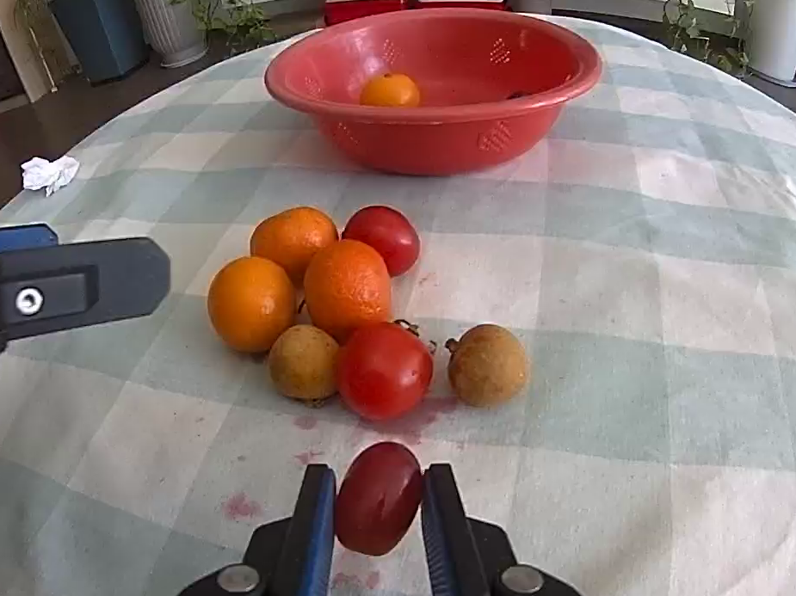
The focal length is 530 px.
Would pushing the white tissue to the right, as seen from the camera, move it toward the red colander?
yes
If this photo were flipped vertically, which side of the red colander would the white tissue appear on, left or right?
left
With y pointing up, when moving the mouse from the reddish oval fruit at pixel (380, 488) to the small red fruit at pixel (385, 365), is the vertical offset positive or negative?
positive
